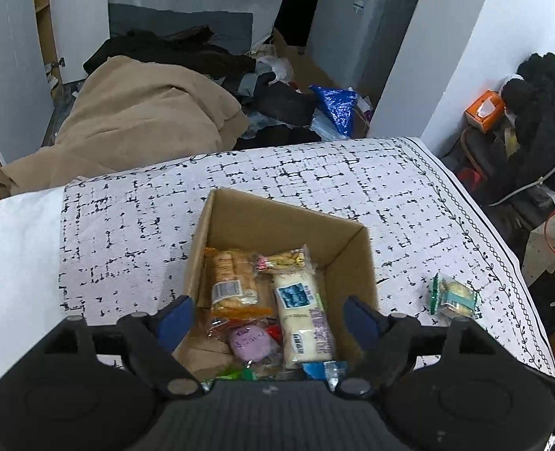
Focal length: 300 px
Prompt: what is distance between point (369, 26) and point (476, 164)
(in inches) Answer in JSON.
Response: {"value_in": 29.6}

Prompt: what is distance between point (175, 61) and point (372, 325)
(in inches) Answer in JSON.
Response: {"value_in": 54.1}

Prompt: what is distance between point (379, 198) and point (394, 191)
(in inches) Answer in JSON.
Response: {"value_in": 1.6}

Prompt: If I'm looking through this camera, how far away is point (476, 164), in inches? Answer in JSON.
Response: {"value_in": 29.8}

